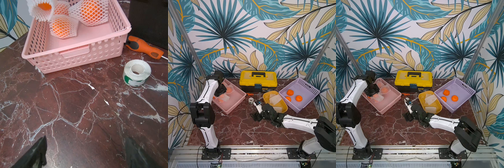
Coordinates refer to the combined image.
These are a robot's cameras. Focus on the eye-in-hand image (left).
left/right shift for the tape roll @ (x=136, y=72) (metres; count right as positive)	+0.117
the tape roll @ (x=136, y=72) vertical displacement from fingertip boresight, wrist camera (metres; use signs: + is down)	-0.013
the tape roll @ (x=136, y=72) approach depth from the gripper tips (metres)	0.154
